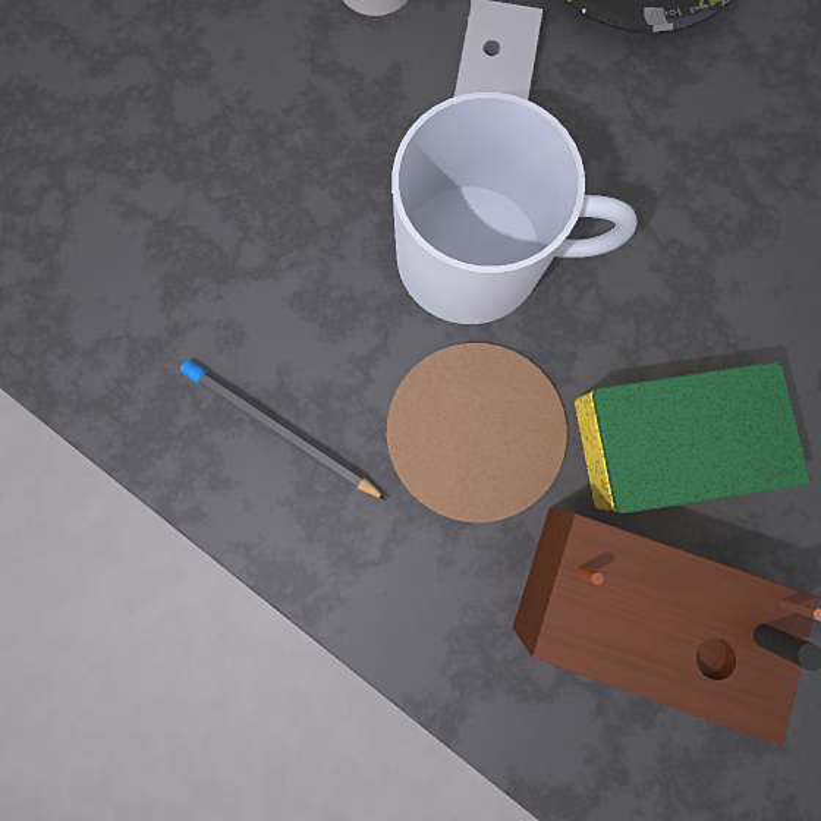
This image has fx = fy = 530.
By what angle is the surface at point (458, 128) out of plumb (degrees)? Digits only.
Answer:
0
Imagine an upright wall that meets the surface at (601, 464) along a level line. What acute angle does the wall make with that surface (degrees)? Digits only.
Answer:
1
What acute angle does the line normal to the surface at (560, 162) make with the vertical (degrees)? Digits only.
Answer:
90
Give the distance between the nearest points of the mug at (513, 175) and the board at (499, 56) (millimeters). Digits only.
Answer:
43
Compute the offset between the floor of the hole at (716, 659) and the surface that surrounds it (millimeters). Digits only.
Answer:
8
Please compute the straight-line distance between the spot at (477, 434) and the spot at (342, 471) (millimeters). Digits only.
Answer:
80
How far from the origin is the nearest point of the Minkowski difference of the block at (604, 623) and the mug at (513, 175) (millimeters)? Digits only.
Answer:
115
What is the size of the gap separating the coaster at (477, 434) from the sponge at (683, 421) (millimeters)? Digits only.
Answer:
8
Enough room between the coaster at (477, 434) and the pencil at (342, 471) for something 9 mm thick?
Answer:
Yes.
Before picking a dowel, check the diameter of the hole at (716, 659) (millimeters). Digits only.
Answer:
19
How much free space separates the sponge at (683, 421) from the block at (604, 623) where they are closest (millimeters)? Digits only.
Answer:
8
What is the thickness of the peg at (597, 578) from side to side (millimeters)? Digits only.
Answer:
5
